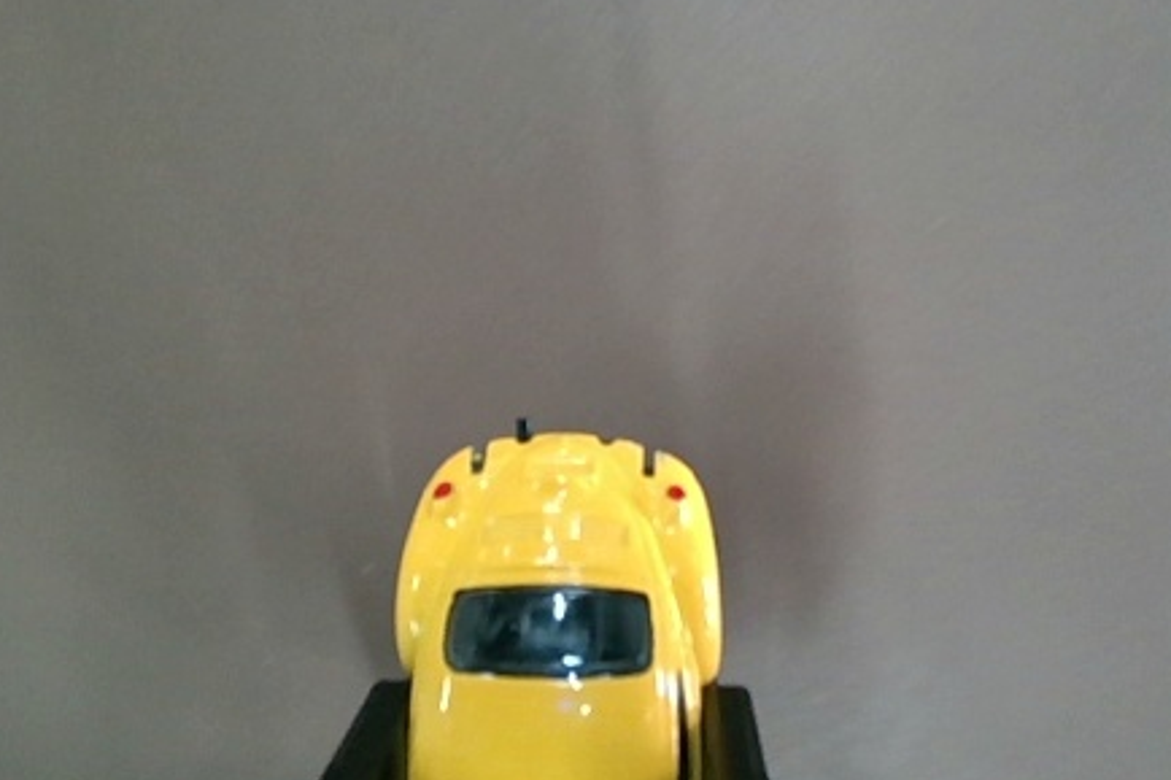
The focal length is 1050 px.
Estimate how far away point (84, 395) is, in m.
0.171
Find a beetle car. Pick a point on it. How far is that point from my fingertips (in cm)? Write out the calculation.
Where the fingertips would meet: pixel (566, 746), depth ≈ 16.4 cm
Beetle car: pixel (559, 638), depth ≈ 13.2 cm
Ahead = object depth - fingertip depth = 13.2 - 16.4 = -3.2 cm
Right of the fingertips ≈ 0.1 cm
Down from the fingertips ≈ -2.5 cm
Distance = √(ahead² + right² + down²) = √((-3.2)² + 0.1² + (-2.5)²) = 4.1 cm
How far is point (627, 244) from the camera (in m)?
0.168
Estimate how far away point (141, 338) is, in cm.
17.0
